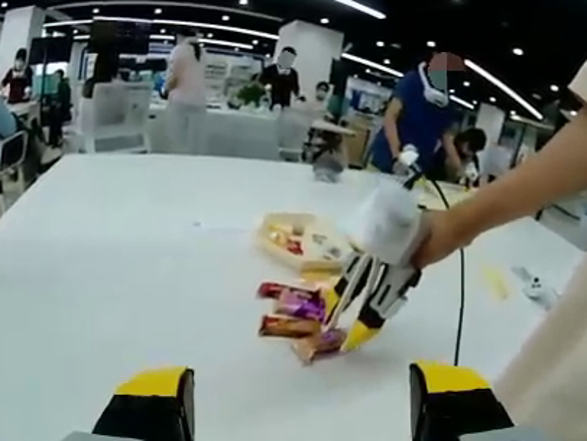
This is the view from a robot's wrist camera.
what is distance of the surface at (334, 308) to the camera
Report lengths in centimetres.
38.1 centimetres.

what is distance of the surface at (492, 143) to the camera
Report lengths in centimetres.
494.8 centimetres.

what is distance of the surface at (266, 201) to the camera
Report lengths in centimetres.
82.8 centimetres.

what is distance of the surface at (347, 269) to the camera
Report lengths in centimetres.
37.9 centimetres.

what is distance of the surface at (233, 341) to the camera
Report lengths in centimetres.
36.4 centimetres.

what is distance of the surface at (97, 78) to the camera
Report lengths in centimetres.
163.3 centimetres.

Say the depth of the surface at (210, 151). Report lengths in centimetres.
258.8 centimetres.

